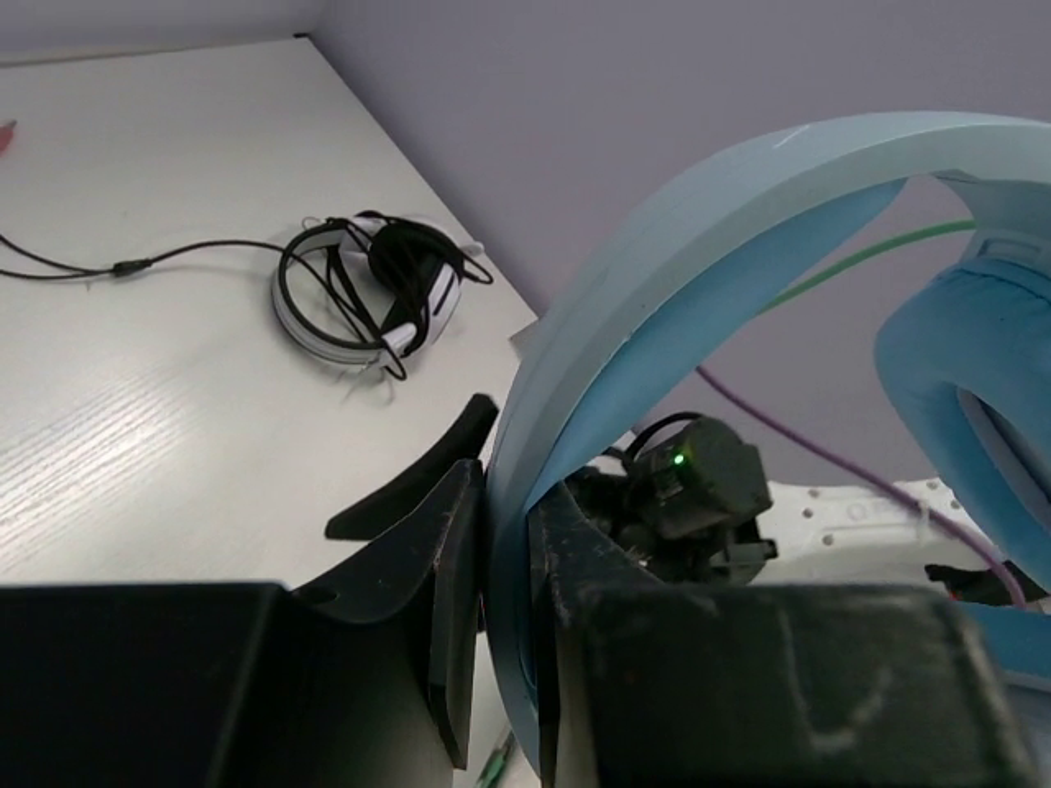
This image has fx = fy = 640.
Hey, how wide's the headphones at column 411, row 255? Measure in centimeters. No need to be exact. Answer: 16 centimeters.
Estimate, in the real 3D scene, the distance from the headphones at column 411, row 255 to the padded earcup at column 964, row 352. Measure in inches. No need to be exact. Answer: 22 inches.
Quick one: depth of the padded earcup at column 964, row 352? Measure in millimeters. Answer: 153 millimeters.
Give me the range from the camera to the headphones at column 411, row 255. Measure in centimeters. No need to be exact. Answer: 63 centimeters.
